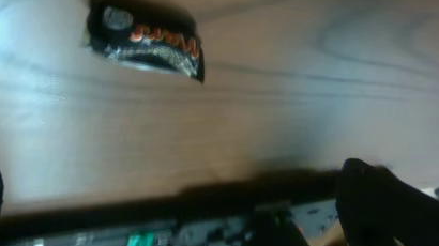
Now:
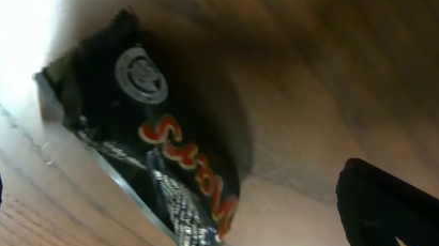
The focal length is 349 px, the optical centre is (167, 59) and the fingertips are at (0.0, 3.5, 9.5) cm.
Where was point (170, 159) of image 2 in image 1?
[151, 41]
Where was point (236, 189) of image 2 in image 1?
[191, 34]
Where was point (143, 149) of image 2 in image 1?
[137, 44]
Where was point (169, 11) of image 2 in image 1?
out of view
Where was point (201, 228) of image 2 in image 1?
[185, 58]
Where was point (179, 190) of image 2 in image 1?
[167, 51]
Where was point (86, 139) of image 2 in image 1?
[114, 55]
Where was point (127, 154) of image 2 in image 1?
[134, 50]
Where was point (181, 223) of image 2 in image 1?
[178, 63]
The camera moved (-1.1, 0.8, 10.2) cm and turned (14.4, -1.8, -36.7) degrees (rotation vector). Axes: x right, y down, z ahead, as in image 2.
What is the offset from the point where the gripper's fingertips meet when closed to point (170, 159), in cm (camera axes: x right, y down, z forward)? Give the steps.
Match in image 1: (151, 41)
Lens distortion: small
Corrected for the turn = (151, 41) rotated by (-14.4, 1.8, 36.7) degrees = (148, 121)
Shift in y = 121 - 159 = -38 px
Pixels from centre = 121 - 59 = 62 px
Depth = (focal length · move down - pixels from centre · move ahead) / shift = (349 · 0.8 - 62 · 10.2) / (-38) = (279.2 - 632.4) / (-38) = -353.2 / (-38) = 9.3 cm
Right of the camera = (x - centre x) · depth / focal length = (170 - 167) · 9.3 / 349 = 0.1 cm
Down from the camera = (y - centre y) · depth / focal length = (159 - 59) · 9.3 / 349 = 2.7 cm
Offset = (right, down, depth) - fingertips = (0.1, 2.7, 9.3) - (0.0, 3.5, 9.5) = (0.1, -0.8, -0.2) cm
Between the fingers? yes
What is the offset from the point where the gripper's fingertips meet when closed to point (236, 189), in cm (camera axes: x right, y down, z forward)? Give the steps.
Match in image 1: (191, 34)
Lens distortion: small
Corrected for the turn = (191, 34) rotated by (-14.4, 1.8, 36.7) degrees = (185, 140)
Shift in x = 185 - 236 = -51 px
Pixels from centre = 185 - 167 = 18 px
Depth = (focal length · move right - pixels from centre · move ahead) / shift = (349 · (-1.1) - 18 · 10.2) / (-51) = (-383.9 - 183.6) / (-51) = -567.5 / (-51) = 11.1 cm
Right of the camera = (x - centre x) · depth / focal length = (236 - 167) · 11.1 / 349 = 2.2 cm
Down from the camera = (y - centre y) · depth / focal length = (189 - 59) · 11.1 / 349 = 4.1 cm
Offset = (right, down, depth) - fingertips = (2.2, 4.1, 11.1) - (0.0, 3.5, 9.5) = (2.2, 0.6, 1.6) cm
Between the fingers? maybe
